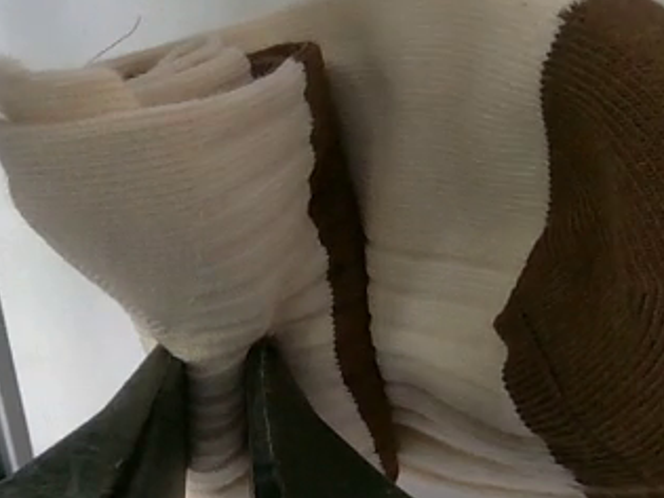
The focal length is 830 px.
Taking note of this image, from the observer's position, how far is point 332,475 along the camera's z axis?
0.285 feet

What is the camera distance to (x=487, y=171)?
11.9 cm

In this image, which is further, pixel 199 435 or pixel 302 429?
pixel 199 435

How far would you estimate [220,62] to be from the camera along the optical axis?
0.12m

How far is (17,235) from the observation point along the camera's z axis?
0.26 metres

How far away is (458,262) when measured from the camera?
129 mm

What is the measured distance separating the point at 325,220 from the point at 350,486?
59 mm

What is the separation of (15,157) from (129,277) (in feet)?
0.08

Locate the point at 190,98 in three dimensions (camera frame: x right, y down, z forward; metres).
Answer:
(-0.021, -0.022, 0.120)

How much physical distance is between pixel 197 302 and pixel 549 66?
0.06 m

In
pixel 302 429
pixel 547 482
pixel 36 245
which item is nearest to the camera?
pixel 302 429

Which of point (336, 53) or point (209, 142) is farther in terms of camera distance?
point (336, 53)

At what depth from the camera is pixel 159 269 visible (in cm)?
12.2

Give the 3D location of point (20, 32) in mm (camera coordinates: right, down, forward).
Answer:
(-88, -61, 226)

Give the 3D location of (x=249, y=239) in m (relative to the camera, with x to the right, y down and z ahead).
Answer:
(-0.012, -0.001, 0.123)

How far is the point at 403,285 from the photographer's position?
137 millimetres

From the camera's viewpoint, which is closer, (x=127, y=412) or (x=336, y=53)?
(x=127, y=412)

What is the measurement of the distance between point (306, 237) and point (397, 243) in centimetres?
1.5

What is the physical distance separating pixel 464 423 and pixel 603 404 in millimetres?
35

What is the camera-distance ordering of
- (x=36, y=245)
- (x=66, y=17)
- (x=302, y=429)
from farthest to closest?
(x=36, y=245) > (x=66, y=17) > (x=302, y=429)

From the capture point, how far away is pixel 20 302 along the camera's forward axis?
272 millimetres

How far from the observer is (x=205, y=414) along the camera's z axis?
5.32 inches
